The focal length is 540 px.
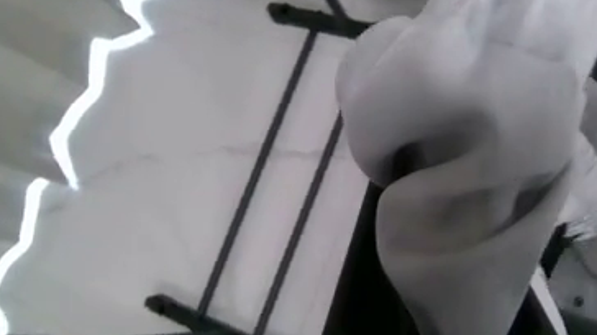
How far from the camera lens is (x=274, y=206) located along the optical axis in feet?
3.827

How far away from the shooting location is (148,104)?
4.458 feet

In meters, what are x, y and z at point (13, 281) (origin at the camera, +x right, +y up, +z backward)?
(-0.674, -0.276, -1.361)

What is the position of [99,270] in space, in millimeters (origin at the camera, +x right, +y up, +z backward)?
(-452, -238, -1288)

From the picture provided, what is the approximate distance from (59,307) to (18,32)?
0.620 meters

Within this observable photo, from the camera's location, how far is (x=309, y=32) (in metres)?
1.254

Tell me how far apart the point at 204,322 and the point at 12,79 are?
0.681 m

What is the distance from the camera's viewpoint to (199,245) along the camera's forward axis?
1211 millimetres

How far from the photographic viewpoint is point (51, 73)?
133.4 centimetres

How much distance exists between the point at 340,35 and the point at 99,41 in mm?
618

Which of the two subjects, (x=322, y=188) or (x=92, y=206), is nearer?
(x=322, y=188)

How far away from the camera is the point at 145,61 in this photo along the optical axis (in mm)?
1396

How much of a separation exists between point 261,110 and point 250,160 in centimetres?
11.8

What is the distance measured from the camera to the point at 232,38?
4.356 ft

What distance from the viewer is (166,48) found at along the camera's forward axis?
54.54 inches

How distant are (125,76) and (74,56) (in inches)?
4.70

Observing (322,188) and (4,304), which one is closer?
(322,188)

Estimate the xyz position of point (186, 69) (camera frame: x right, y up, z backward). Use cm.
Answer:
(-26.4, 23.4, -134.7)

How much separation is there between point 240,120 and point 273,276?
36.7cm

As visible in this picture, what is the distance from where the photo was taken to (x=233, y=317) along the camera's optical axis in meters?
1.136
